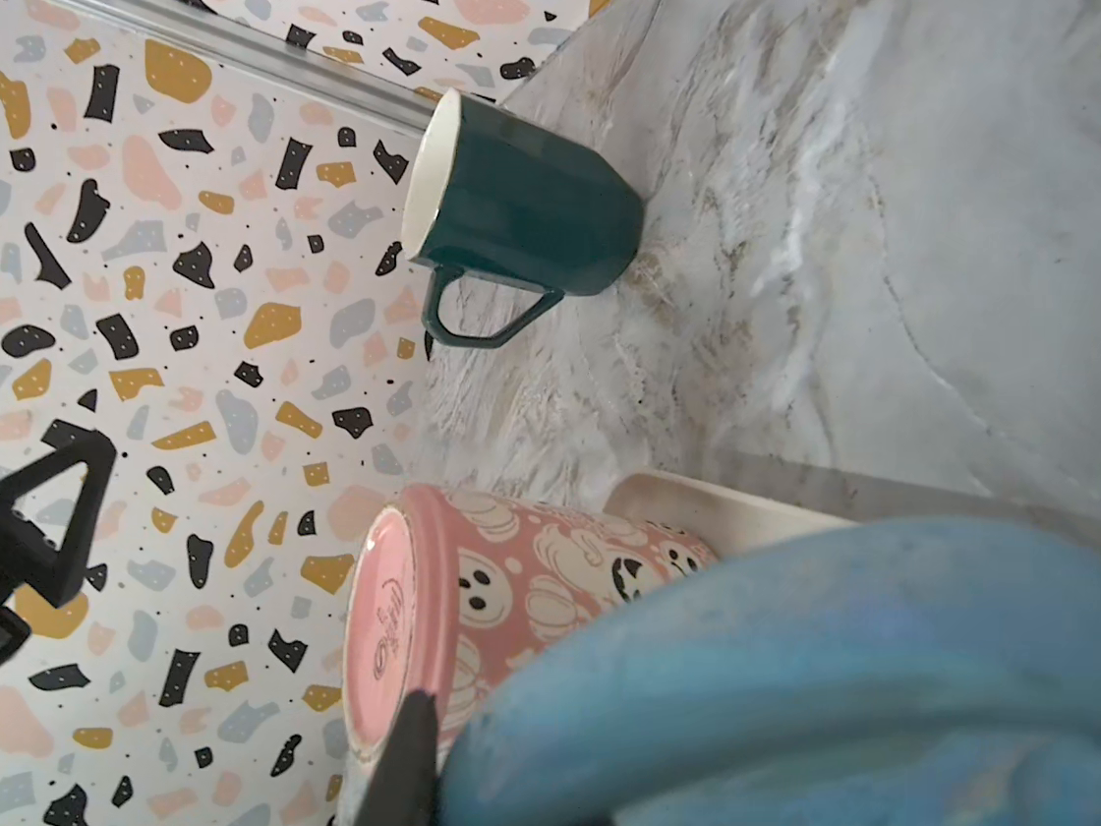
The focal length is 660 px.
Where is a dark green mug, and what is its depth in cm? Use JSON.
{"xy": [525, 212], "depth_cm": 31.6}
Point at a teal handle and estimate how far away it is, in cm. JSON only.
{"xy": [446, 273], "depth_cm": 33.4}
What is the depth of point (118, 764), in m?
0.65
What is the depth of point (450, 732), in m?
0.18
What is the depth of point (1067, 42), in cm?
17.4
